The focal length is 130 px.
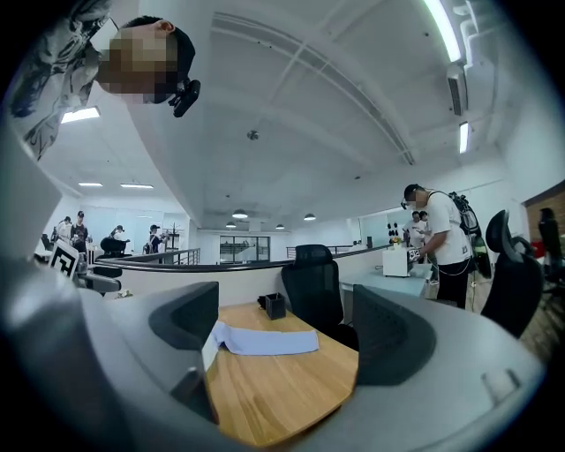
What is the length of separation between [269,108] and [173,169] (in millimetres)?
1946

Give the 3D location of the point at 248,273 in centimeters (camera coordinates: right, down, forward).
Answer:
(-23.9, 36.3, 88.3)

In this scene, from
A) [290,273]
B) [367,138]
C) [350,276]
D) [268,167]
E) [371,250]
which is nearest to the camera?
[290,273]

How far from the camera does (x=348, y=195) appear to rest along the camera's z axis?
5128 millimetres

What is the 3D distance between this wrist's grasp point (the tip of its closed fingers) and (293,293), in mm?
895

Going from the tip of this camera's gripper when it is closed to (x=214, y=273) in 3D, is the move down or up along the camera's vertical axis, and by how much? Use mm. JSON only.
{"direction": "down", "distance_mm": 281}

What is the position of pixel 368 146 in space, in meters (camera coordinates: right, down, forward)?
(2.260, -1.960, 2.895)

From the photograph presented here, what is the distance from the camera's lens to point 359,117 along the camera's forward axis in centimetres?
208.4

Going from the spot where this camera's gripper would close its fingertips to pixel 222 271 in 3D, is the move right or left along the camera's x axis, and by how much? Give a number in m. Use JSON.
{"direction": "left", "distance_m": 0.390}

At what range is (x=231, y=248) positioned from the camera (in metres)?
6.28

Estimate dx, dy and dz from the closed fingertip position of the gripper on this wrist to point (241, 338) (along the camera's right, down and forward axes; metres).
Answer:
(-0.167, 0.441, 0.336)

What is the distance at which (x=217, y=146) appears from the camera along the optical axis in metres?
2.78

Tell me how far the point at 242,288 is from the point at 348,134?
11.529 feet

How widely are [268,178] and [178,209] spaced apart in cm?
364.0

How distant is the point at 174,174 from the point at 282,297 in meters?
2.26

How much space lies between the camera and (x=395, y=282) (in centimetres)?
91.6

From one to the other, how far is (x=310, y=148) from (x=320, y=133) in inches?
20.93

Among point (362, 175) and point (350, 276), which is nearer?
point (350, 276)

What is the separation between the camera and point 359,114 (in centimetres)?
199.7

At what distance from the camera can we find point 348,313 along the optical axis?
1.31 metres

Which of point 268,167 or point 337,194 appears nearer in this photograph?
point 268,167

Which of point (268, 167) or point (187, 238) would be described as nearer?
point (268, 167)

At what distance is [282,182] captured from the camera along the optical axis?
15.538ft

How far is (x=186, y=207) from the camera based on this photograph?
3.21 meters

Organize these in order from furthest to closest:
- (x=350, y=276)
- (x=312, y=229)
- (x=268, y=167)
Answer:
(x=312, y=229), (x=268, y=167), (x=350, y=276)

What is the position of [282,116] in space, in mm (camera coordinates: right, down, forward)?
(5, -2035, 2189)

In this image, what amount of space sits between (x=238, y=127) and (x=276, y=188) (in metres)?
2.92
